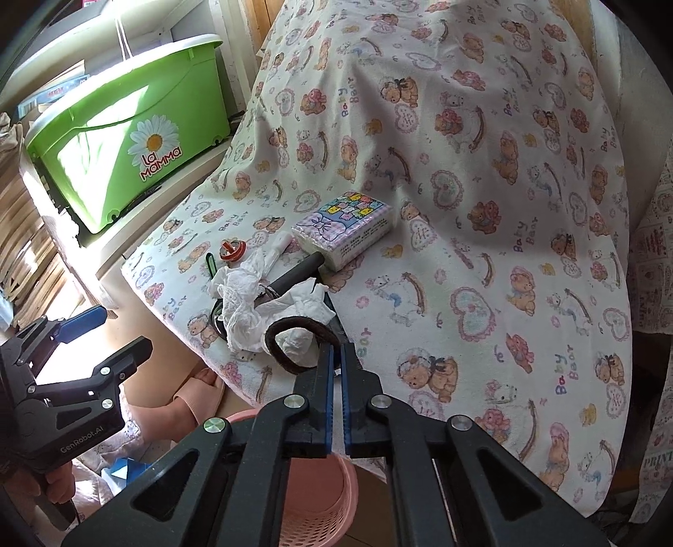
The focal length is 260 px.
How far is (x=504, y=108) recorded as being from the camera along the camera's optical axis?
15.4 cm

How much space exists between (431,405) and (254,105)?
47.6cm

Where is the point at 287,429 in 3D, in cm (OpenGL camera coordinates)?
(-1.5, -4.4, -6.9)

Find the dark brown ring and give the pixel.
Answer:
(294,343)

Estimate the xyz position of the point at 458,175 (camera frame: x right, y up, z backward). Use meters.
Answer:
(0.104, 0.092, -0.188)

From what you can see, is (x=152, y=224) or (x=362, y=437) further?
(x=152, y=224)

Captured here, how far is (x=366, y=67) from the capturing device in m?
0.173

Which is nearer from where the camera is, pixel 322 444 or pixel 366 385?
pixel 322 444

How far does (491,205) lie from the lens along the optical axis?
184 mm

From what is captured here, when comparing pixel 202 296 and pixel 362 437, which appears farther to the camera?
pixel 202 296

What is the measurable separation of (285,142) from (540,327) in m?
0.316

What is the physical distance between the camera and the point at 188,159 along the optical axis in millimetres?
438

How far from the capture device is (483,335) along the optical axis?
0.132 meters

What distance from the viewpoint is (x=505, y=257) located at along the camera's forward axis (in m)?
0.190

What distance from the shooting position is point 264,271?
0.696ft

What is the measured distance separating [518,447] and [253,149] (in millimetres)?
422

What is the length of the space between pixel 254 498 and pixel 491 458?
6.2cm

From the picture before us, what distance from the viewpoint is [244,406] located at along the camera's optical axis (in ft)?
1.779
